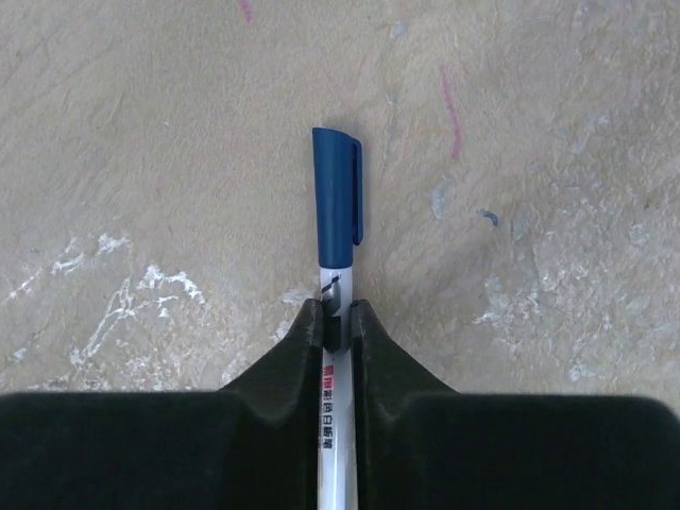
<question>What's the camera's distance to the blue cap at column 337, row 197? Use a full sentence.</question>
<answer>The depth of the blue cap at column 337, row 197 is 13.7 centimetres.</answer>
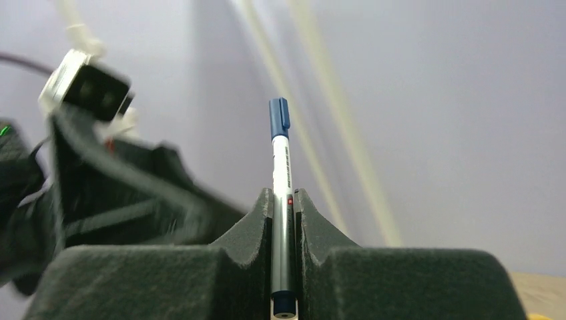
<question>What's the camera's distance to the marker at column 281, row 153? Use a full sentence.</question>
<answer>The depth of the marker at column 281, row 153 is 16.5 centimetres.</answer>
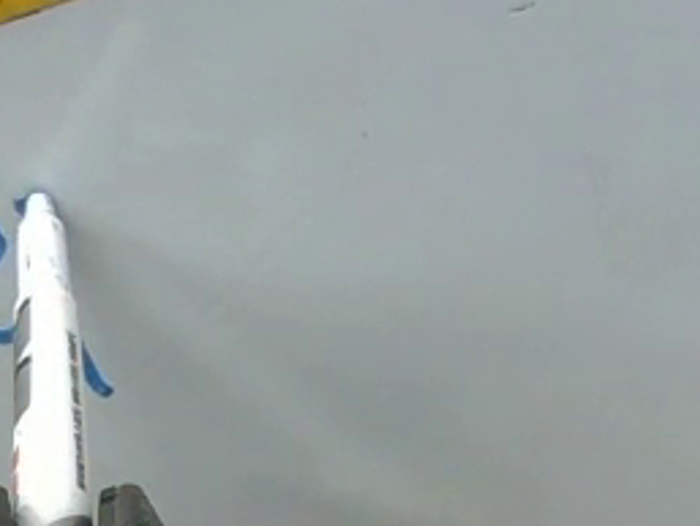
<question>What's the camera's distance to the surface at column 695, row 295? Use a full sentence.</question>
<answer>The depth of the surface at column 695, row 295 is 21.6 centimetres.</answer>
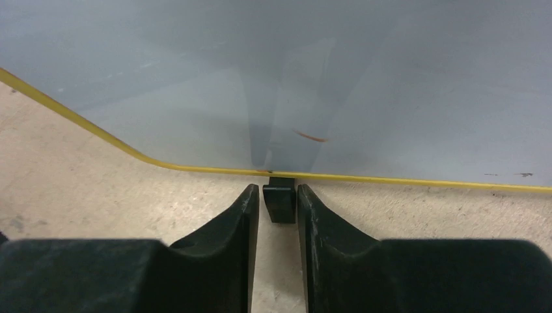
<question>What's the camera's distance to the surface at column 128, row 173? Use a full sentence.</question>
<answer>The depth of the surface at column 128, row 173 is 17.7 centimetres.</answer>
